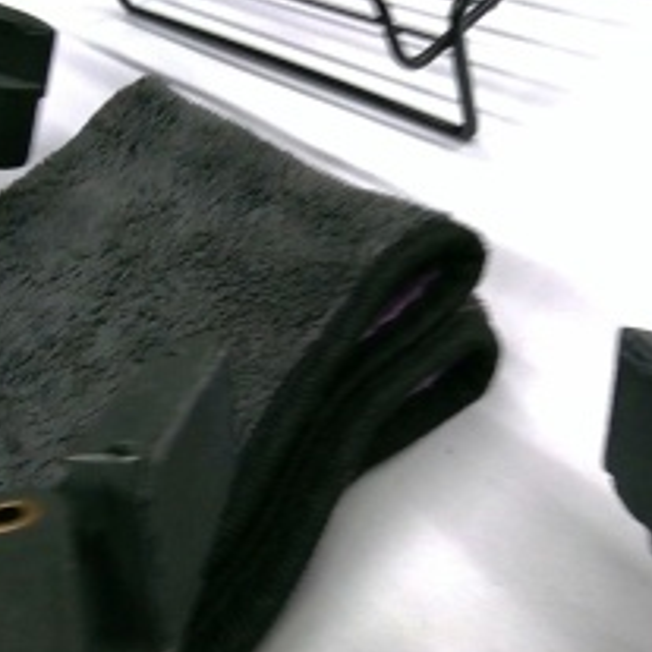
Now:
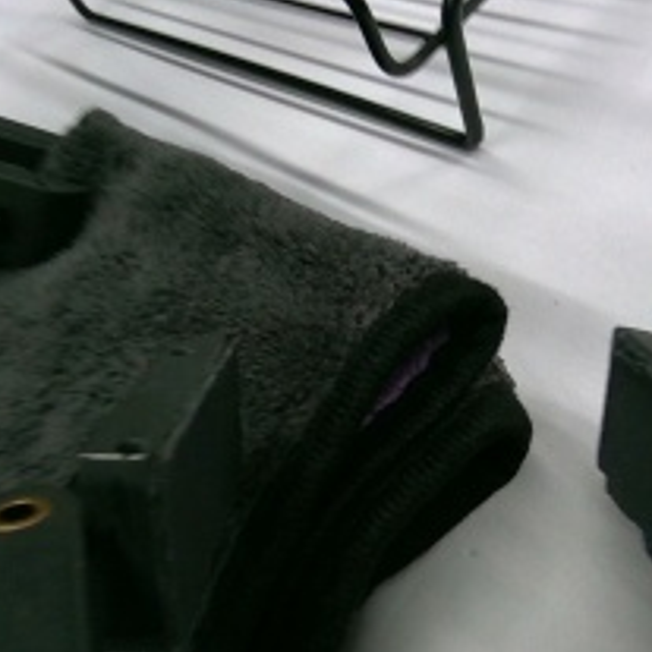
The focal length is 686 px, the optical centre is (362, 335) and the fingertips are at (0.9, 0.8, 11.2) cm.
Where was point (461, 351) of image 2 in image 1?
[448, 283]
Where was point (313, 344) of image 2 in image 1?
[329, 276]
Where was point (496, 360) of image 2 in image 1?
[474, 293]
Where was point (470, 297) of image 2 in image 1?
[458, 238]
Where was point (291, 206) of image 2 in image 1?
[312, 173]
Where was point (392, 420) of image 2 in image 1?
[391, 332]
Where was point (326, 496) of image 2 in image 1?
[332, 391]
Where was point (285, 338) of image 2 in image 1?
[305, 273]
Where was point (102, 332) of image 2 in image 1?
[149, 264]
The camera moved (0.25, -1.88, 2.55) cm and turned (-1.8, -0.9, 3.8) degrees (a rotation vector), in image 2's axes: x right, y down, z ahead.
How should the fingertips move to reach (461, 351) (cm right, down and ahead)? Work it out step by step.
Same point in image 1: (448, 283)
Lens distortion: small
Without the rotation = (448, 283) rotated by (1.8, 0.9, -3.8) degrees = (455, 255)
Parallax in y = 255 - 351 = -96 px
Pixels from centre = 255 - 335 = -80 px
Depth = (focal length * move down - pixels from centre * move ahead) / parallax = (686 * (-1.88) - (-80) * 2.55) / (-96) = (-1289.68 - (-204)) / (-96) = -1085.68 / (-96) = 11.3 cm
Right of the camera = (x - centre x) * depth / focal length = (461 - 362) * 11.3 / 686 = 1.6 cm
Down from the camera = (y - centre y) * depth / focal length = (351 - 335) * 11.3 / 686 = 0.3 cm
From the fingertips = (right, down, depth) - fingertips = (1.6, 0.3, 11.3) - (0.9, 0.8, 11.2) = (0.7, -0.5, 0.1) cm
Between the fingers? yes
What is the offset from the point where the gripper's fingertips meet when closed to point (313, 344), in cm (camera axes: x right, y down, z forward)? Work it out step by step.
Same point in image 1: (329, 276)
Lens distortion: small
Without the rotation = (329, 276) rotated by (1.8, 0.9, -3.8) degrees = (335, 256)
Parallax in y = 256 - 344 = -88 px
Pixels from centre = 256 - 335 = -79 px
Depth = (focal length * move down - pixels from centre * move ahead) / parallax = (686 * (-1.88) - (-79) * 2.55) / (-88) = (-1289.68 - (-201.45)) / (-88) = -1088.23 / (-88) = 12.4 cm
Right of the camera = (x - centre x) * depth / focal length = (313 - 362) * 12.4 / 686 = -0.9 cm
Down from the camera = (y - centre y) * depth / focal length = (344 - 335) * 12.4 / 686 = 0.2 cm
From the fingertips = (right, down, depth) - fingertips = (-0.9, 0.2, 12.4) - (0.9, 0.8, 11.2) = (-1.8, -0.6, 1.2) cm
Between the fingers? maybe
